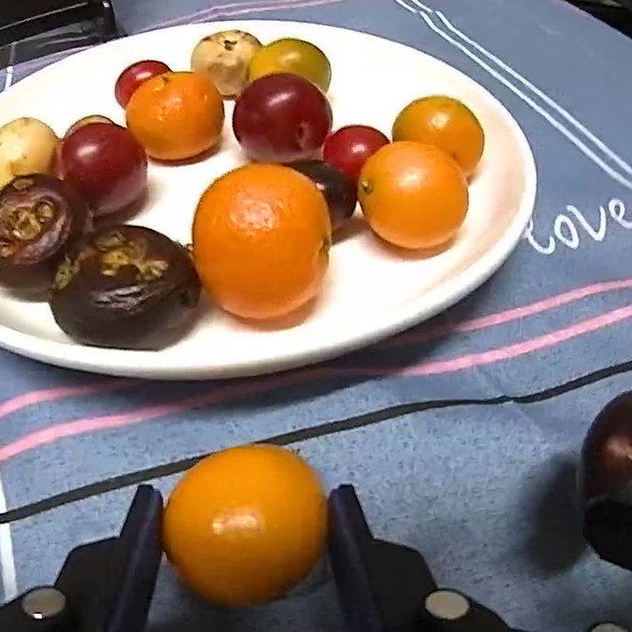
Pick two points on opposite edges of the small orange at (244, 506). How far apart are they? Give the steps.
Real size ~ 3.4 cm
Edge pixels: (239, 446), (253, 605)
Apparent size = sqrt((253 - 239)**2 + (605 - 446)**2) = 160 px
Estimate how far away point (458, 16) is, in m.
0.33
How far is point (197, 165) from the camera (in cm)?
23.6
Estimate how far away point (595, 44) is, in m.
0.32
